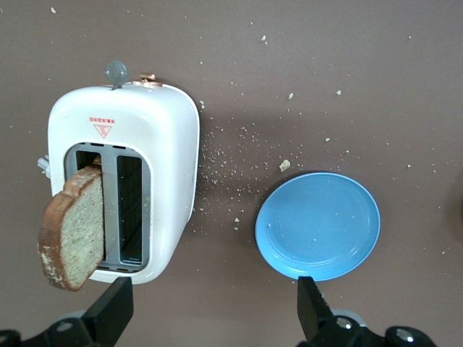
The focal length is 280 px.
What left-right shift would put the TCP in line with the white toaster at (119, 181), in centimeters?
10.9 centimeters to the left
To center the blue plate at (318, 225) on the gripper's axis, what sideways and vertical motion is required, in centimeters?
15.1 centimeters to the right, 4.6 centimeters down
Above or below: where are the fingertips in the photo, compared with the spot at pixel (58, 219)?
Below
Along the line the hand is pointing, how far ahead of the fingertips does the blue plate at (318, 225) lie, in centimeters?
About 30.0 centimeters
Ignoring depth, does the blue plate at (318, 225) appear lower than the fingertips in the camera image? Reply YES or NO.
NO
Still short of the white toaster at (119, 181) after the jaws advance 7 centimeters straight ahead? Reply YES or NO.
YES
